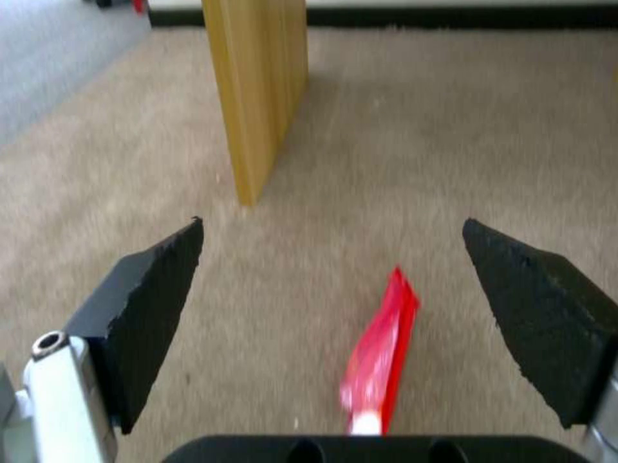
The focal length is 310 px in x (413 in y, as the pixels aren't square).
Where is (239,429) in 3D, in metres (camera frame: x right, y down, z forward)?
(-0.071, 0.154, 0.322)

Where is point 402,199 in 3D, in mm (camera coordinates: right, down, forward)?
(155, -39, 520)

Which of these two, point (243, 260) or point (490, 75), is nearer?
point (243, 260)

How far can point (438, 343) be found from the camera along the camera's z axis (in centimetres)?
36.3

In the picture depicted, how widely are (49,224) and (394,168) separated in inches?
23.90

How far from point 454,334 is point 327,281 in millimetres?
164

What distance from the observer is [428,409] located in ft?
1.052

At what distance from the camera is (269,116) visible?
0.547m

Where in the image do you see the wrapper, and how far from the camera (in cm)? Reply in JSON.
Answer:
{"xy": [379, 346], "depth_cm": 32.3}

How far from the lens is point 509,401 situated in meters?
0.320

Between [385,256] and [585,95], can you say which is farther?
[585,95]

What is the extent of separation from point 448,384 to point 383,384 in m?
0.085

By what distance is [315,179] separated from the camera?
572 millimetres

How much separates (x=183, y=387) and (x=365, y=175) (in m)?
0.385

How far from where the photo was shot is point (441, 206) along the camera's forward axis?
19.71 inches

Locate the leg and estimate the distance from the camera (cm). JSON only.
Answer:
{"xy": [257, 96], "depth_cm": 48.5}

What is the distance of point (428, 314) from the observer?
387 mm

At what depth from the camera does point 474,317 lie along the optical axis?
1.240ft
